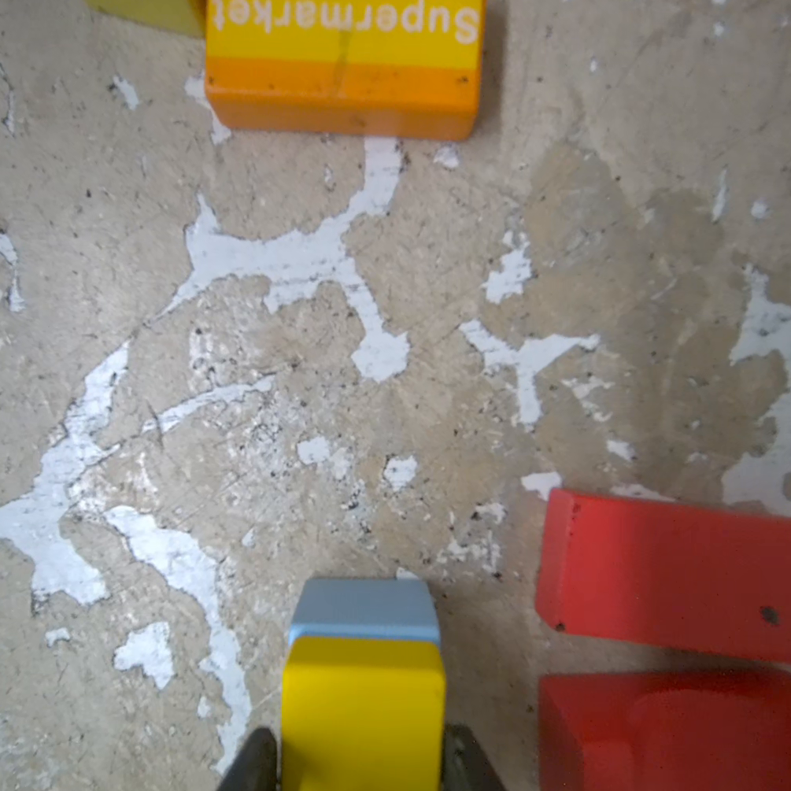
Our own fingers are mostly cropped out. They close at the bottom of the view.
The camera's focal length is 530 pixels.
Of the yellow block seen at (365, 692) and the red block seen at (653, 574), the one with less distance to the fingertips is the yellow block.
The separation between the fingertips and the pale blue block seen at (386, 610) measures 27mm.
